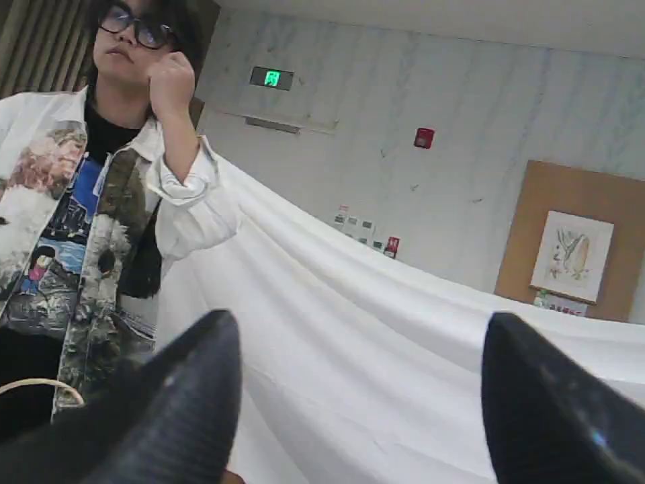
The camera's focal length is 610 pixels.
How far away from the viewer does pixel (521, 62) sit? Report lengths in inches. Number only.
155.3
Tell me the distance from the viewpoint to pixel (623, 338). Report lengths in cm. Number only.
109.6
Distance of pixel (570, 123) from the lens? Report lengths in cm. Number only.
379.1
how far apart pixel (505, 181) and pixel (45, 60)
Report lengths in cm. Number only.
296.2
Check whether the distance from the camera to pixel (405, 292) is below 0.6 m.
no
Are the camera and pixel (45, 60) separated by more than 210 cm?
yes
